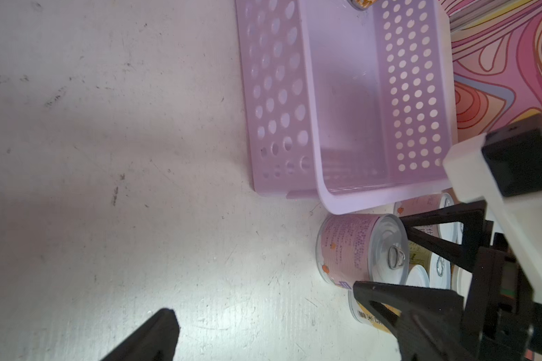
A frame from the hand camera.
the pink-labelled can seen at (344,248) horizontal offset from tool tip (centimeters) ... 5.3 to the right
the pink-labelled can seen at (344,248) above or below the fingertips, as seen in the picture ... above
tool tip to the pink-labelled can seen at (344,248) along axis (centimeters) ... 10.6
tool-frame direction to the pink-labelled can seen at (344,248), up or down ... down
